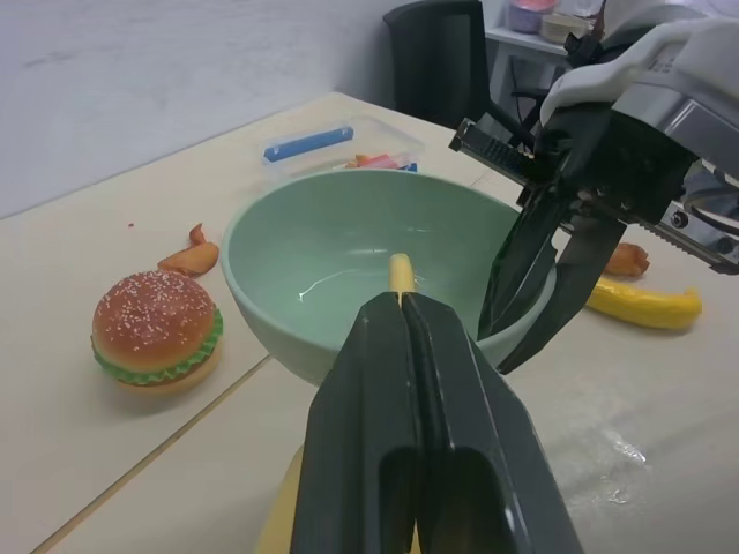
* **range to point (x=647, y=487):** 29 cm.
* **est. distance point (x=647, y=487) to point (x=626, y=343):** 14 cm.
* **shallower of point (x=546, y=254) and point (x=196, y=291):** Point (x=546, y=254).
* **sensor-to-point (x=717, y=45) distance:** 12 cm.
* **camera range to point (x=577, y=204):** 16 cm.
